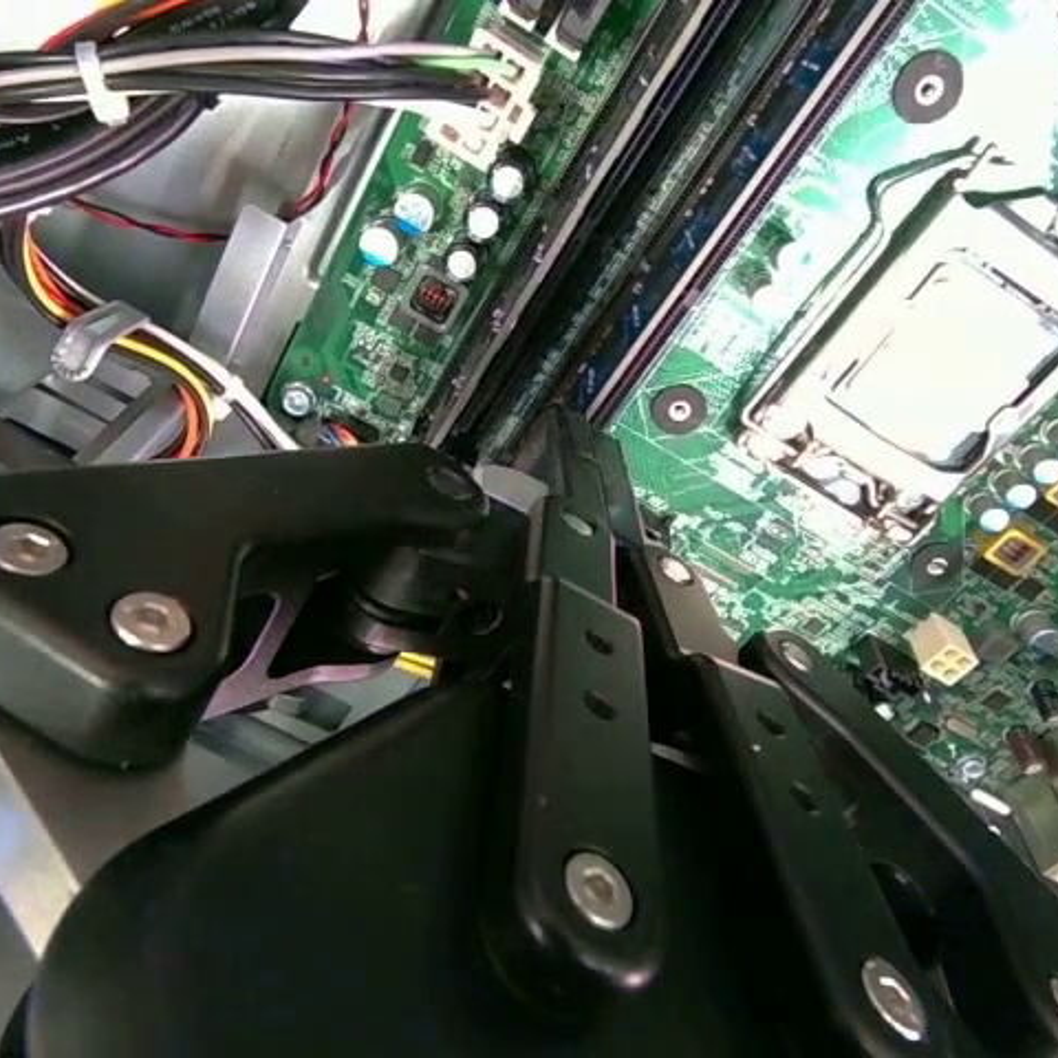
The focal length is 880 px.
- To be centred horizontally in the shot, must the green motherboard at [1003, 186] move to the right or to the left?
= left
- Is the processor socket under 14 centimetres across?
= yep
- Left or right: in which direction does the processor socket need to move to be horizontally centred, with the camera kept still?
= left
